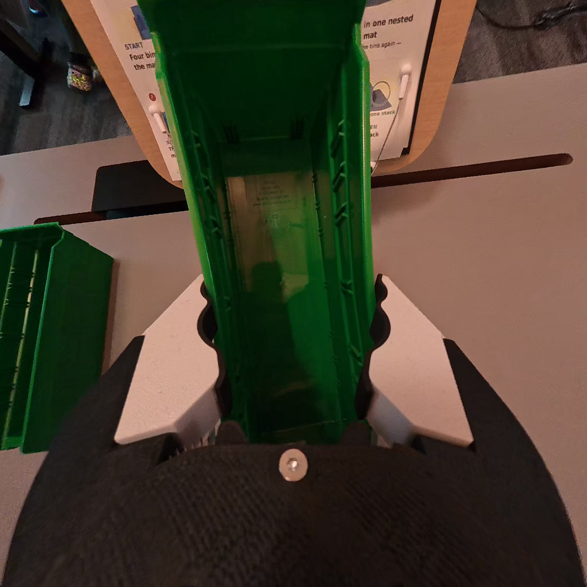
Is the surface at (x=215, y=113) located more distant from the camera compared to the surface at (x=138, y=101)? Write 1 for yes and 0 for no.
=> 0
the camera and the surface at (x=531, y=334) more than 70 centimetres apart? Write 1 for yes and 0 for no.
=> 0
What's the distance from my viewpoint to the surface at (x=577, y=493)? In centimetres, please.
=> 28.3
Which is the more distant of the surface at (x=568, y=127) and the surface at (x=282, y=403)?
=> surface at (x=568, y=127)
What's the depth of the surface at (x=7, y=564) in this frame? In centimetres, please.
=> 4.1
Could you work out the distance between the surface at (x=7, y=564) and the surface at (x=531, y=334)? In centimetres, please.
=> 45.8
